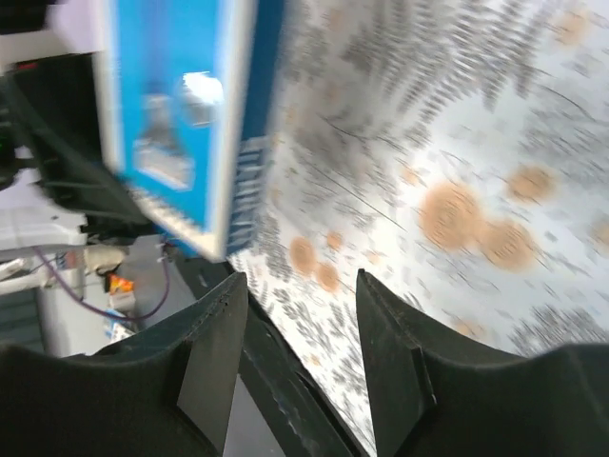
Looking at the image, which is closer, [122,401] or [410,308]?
[122,401]

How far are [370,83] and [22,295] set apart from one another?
3181 millimetres

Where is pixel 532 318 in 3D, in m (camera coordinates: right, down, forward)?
(0.136, 0.051, 0.221)

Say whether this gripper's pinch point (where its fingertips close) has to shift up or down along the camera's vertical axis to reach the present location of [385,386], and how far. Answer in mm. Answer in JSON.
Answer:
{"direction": "down", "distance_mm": 20}

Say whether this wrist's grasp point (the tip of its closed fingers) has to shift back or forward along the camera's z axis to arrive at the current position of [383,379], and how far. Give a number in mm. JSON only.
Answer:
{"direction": "back", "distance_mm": 52}

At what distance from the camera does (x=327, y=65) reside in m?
0.33

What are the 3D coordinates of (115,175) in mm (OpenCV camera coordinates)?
(-133, -40, 261)

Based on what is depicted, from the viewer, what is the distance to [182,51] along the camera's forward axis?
0.636 ft

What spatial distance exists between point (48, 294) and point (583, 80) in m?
3.15

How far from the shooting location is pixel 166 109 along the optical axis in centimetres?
21.7

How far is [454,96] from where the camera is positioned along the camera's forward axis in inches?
9.51

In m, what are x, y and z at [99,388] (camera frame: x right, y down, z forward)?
(-0.026, 0.020, 0.047)

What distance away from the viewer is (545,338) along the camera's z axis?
0.22 metres

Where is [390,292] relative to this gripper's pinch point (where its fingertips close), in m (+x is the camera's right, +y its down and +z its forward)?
(0.028, 0.000, -0.033)

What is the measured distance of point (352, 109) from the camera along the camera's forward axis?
12.23 inches

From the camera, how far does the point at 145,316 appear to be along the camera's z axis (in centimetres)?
91.8

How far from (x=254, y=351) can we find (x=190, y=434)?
0.44m

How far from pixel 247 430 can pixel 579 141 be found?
0.54 m

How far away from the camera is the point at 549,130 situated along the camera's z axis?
0.20 m

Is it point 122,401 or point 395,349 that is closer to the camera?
point 122,401

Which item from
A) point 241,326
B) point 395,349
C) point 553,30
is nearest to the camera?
point 395,349

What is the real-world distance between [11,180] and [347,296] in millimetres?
338

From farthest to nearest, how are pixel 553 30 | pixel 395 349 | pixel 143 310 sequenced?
pixel 143 310 > pixel 553 30 > pixel 395 349

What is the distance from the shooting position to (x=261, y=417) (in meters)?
0.51

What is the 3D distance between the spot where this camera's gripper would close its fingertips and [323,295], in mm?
228

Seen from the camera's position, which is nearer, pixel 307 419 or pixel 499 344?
pixel 499 344

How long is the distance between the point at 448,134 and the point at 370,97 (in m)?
0.08
